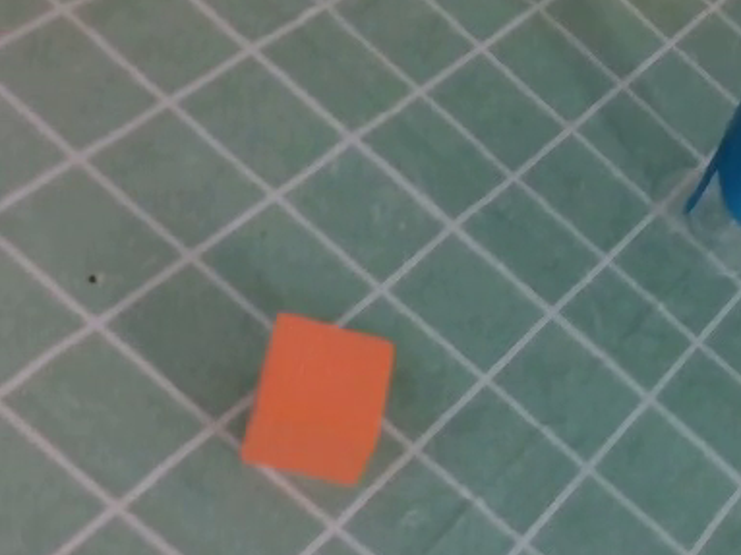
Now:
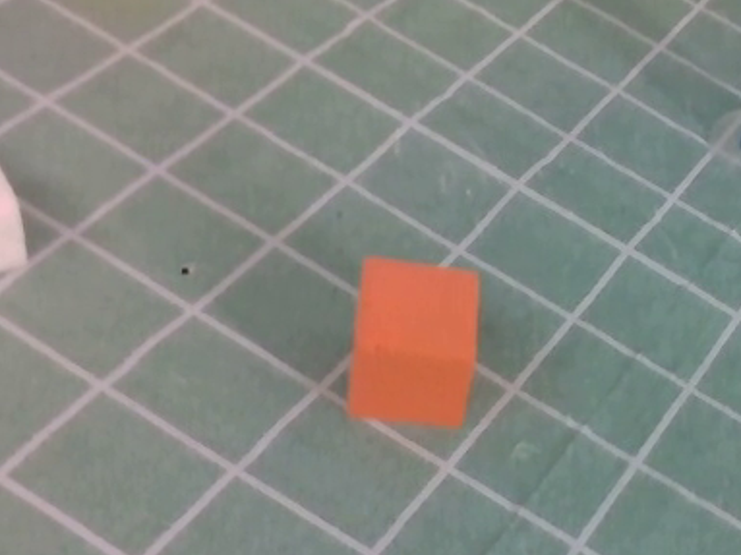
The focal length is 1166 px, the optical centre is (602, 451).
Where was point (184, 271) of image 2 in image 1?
[92, 279]
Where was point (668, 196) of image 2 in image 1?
[602, 257]
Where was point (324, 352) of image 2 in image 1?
[225, 387]
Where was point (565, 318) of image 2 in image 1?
[478, 378]
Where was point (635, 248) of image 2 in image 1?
[560, 311]
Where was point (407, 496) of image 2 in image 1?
[289, 553]
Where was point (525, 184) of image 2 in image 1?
[460, 226]
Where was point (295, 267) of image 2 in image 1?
[208, 288]
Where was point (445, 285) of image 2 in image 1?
[361, 350]
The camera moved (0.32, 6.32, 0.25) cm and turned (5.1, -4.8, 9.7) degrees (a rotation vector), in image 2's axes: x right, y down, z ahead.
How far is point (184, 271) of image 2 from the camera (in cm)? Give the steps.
Same point in image 1: (92, 279)
Lens distortion: small
Without the rotation = (92, 279) rotated by (-5.1, 4.8, -9.7) degrees = (195, 464)
Parallax in y = 464 - 271 = 193 px
Pixels from centre = 464 - 451 = 13 px
Depth = (focal length * move down - pixels from centre * move ahead) / parallax = (1166 * 6.32 - 13 * 0.25) / 193 = (7369.12 - 3.25) / 193 = 7365.87 / 193 = 38.2 cm
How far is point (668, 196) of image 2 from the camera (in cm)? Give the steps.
Same point in image 1: (602, 257)
Lens distortion: small
Without the rotation = (602, 257) rotated by (-5.1, 4.8, -9.7) degrees = (675, 356)
Parallax in y = 356 - 196 = 160 px
Pixels from centre = 356 - 451 = -95 px
Depth = (focal length * move down - pixels from centre * move ahead) / parallax = (1166 * 6.32 - (-95) * 0.25) / 160 = (7369.12 - (-23.75)) / 160 = 7392.87 / 160 = 46.2 cm
